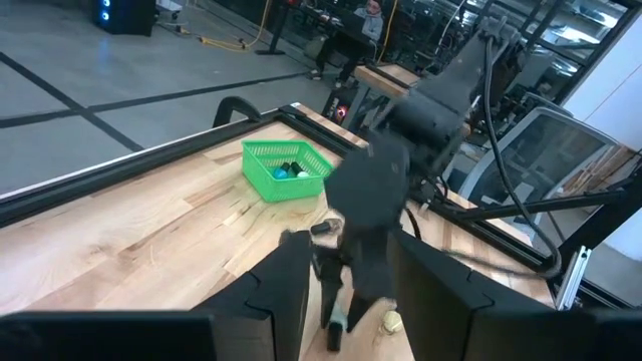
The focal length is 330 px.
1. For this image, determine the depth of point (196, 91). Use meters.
Point (196, 91) is at a depth of 2.799 m.
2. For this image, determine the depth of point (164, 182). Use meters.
Point (164, 182) is at a depth of 0.476 m.
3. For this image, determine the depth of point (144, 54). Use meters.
Point (144, 54) is at a depth of 2.976 m.
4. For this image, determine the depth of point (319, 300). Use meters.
Point (319, 300) is at a depth of 0.419 m.
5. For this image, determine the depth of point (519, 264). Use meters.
Point (519, 264) is at a depth of 0.727 m.
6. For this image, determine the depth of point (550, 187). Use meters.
Point (550, 187) is at a depth of 1.701 m.
